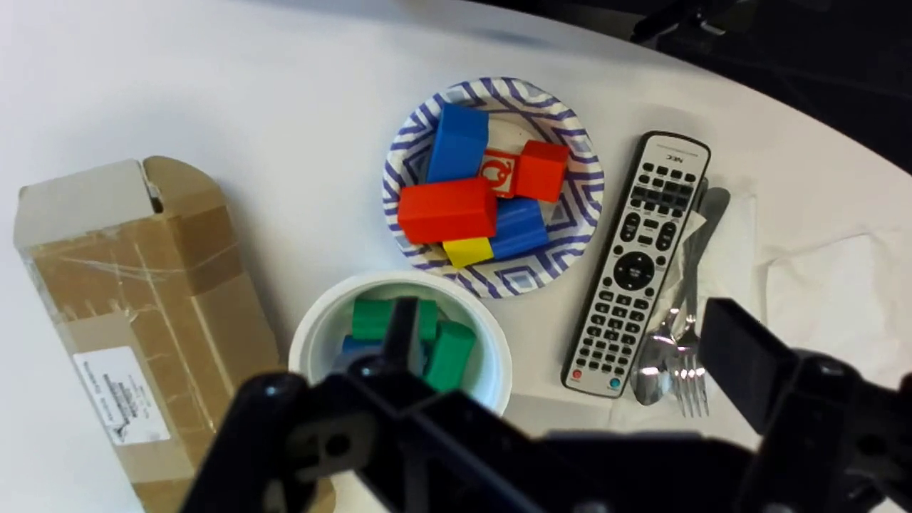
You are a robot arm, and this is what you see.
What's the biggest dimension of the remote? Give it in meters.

0.204 m

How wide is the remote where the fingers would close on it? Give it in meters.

0.051 m

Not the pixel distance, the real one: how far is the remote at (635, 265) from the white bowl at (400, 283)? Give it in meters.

0.173 m

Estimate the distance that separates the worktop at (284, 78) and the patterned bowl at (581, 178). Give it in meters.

0.217 m

